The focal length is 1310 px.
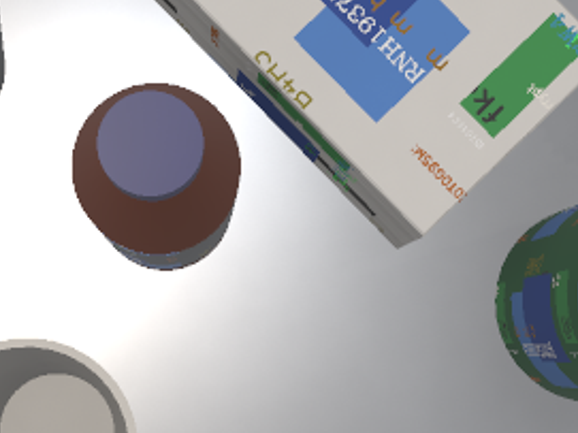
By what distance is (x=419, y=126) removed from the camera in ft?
1.542

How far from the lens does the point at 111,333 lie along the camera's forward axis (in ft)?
1.705

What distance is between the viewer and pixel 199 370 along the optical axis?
20.50 inches

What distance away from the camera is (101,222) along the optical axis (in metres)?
0.408

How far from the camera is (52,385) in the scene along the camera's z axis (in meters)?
0.512
